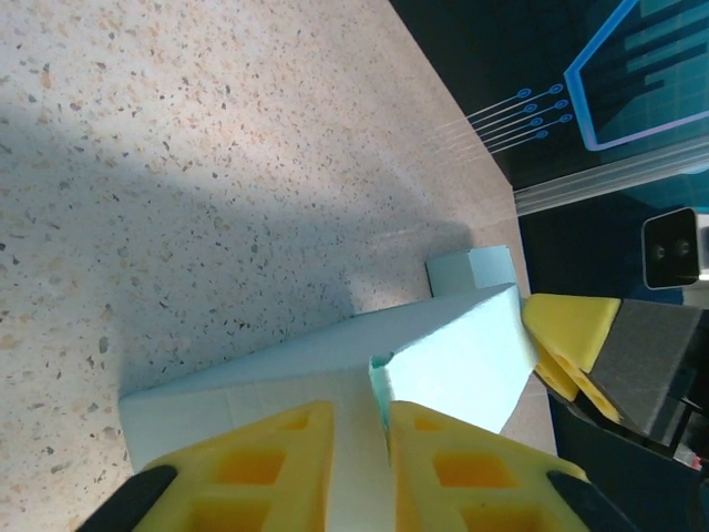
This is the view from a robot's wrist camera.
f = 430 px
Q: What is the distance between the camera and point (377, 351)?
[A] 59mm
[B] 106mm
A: B
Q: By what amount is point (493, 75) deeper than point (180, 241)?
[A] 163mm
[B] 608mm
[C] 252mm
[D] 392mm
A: D
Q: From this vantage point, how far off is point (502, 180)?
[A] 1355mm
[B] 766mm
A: B
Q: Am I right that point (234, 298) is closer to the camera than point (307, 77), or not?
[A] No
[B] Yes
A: B
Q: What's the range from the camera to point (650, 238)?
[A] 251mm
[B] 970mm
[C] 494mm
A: A
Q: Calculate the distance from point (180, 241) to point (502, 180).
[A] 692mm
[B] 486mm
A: A
